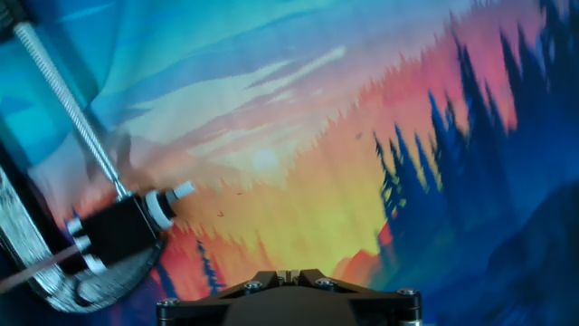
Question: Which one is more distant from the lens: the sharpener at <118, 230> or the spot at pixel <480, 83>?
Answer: spot at pixel <480, 83>

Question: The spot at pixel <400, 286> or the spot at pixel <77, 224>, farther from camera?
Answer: spot at pixel <400, 286>

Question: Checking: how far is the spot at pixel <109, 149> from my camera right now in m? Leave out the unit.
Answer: 0.375

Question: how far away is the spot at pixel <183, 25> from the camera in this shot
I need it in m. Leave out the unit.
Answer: 0.370

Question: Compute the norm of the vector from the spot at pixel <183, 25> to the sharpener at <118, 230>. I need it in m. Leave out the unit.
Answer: 0.188

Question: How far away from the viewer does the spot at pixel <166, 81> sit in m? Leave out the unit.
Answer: 0.374

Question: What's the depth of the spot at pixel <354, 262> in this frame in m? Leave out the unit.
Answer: 0.425

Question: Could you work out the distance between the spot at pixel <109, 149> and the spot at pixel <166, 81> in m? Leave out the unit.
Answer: 0.081

